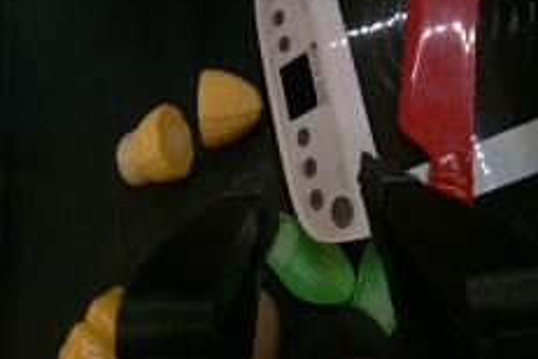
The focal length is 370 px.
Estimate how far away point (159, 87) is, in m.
0.281
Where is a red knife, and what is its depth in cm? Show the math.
Location: (439, 89)
Opposite edges: (405, 48), (474, 53)
Span in the image = sqrt((474 - 405)**2 + (53 - 48)**2) = 69 px
Real span ~ 3.9 cm
Depth = focal length * real span / span in the image = 370 * 3.9 / 69 = 20.9 cm
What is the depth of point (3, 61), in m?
0.314
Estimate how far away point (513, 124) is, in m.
0.201
